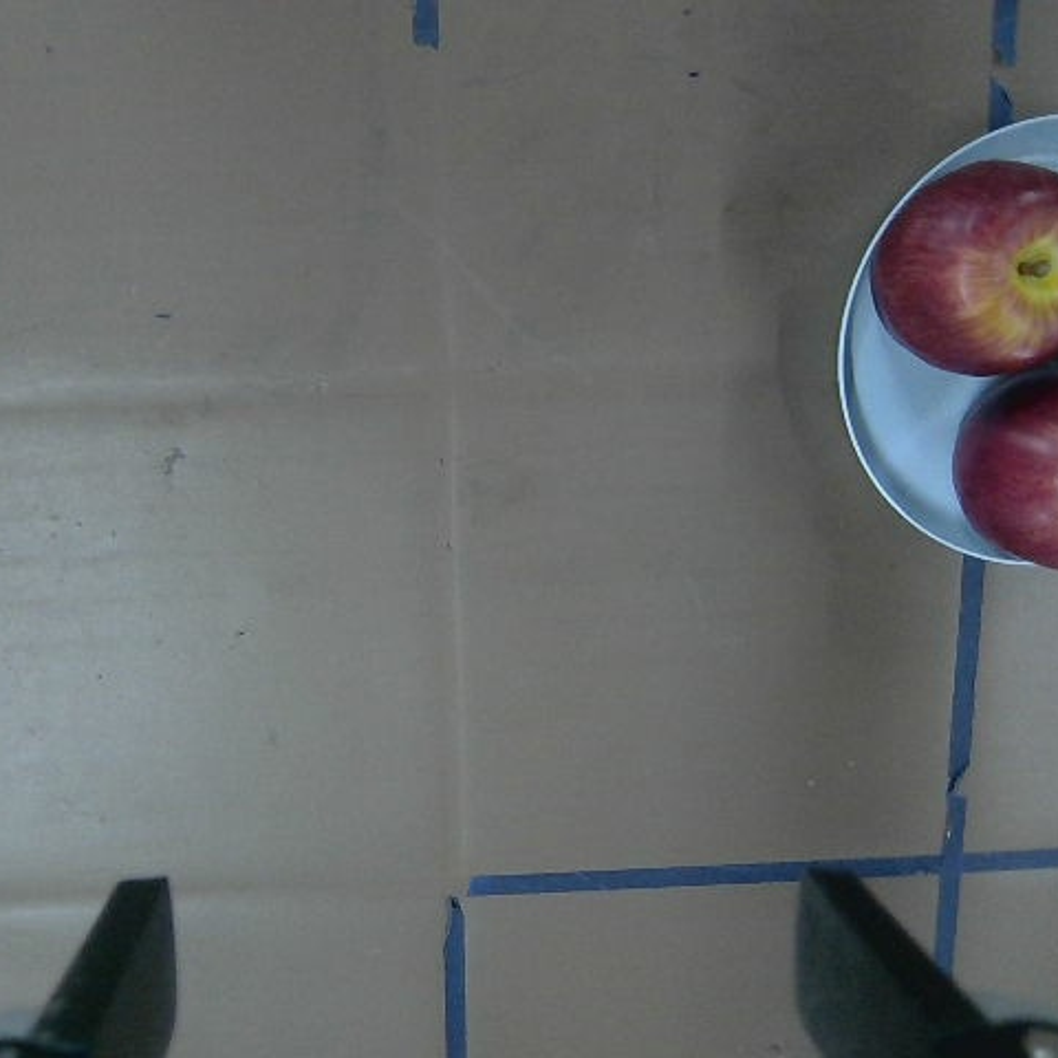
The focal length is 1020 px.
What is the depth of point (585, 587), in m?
0.455
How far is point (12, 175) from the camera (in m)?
0.418
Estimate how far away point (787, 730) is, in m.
0.470
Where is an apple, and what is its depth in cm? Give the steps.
Position in the image: (988, 263)
Edges: (987, 162), (987, 373)
Size in the image = 373 - 162 = 211 px
True size ~ 7.7 cm
Depth = focal length * true size / size in the image = 1020 * 7.7 / 211 = 37.2 cm
